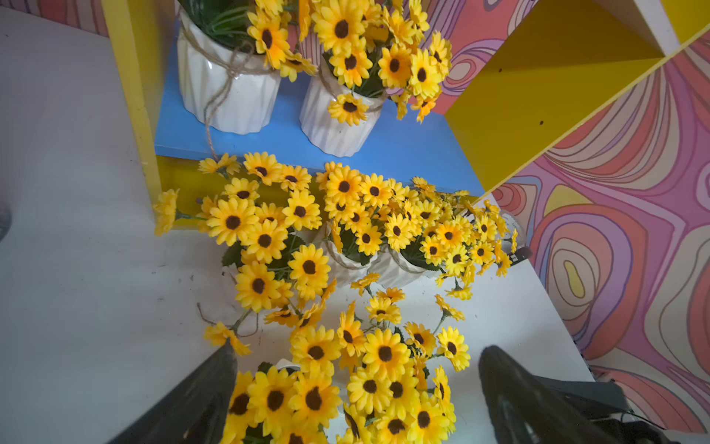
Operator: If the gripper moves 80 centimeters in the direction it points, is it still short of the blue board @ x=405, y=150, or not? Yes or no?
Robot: No.
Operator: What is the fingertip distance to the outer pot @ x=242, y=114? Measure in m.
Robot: About 0.238 meters from the outer pot @ x=242, y=114.
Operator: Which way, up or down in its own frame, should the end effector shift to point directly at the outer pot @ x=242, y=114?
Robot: It's up in the gripper's frame.
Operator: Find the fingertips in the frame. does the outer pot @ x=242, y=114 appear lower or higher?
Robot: In the frame, the outer pot @ x=242, y=114 appears higher than the fingertips.
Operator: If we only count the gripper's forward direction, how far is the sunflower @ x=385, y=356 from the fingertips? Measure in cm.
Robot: Around 7.2 centimeters to go.
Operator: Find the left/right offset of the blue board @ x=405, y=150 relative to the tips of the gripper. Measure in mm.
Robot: About 80 millimeters to the right, I think.
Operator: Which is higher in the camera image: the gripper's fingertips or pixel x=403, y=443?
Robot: The gripper's fingertips are higher in the camera image.
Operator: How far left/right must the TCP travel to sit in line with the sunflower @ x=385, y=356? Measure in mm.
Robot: 24 millimeters to the right, approximately.
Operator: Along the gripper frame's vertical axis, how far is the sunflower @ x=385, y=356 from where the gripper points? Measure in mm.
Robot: Move the gripper 100 millimeters down.
